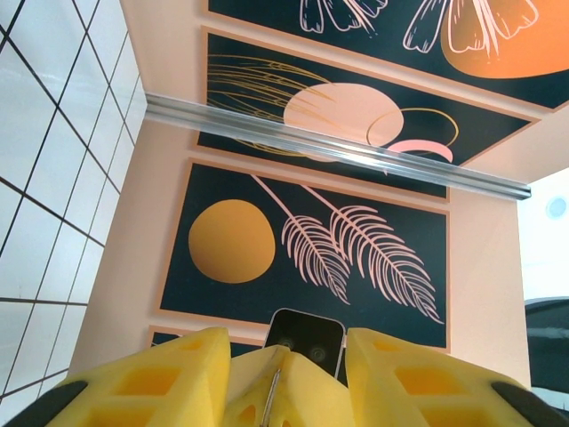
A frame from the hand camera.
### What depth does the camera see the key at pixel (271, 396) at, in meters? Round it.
Maybe 0.09 m.

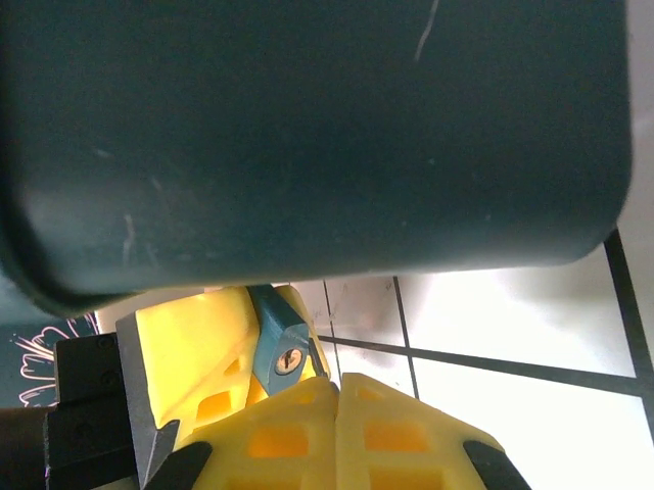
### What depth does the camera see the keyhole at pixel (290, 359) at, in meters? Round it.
Maybe 0.11 m.

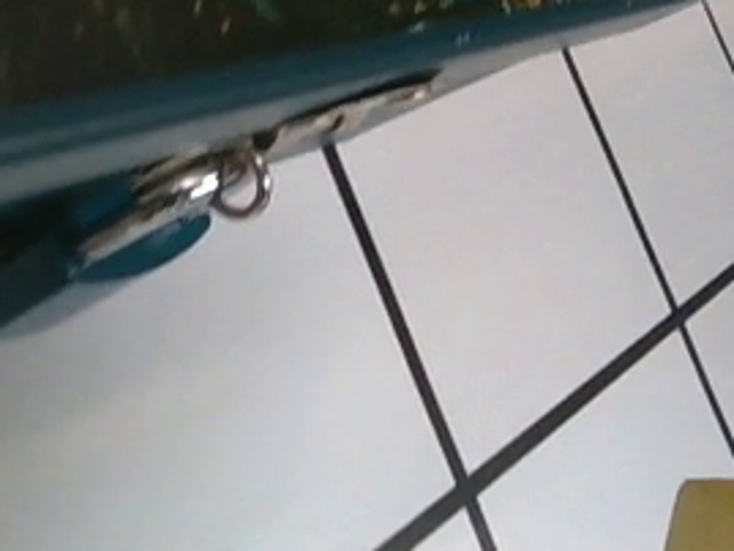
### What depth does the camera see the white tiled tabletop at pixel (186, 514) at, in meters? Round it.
Maybe 0.16 m.

